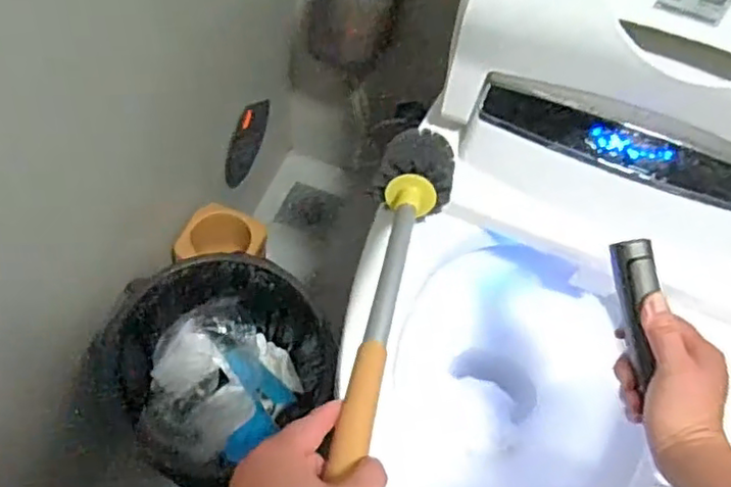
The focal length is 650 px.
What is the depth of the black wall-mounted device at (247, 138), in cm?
97.4
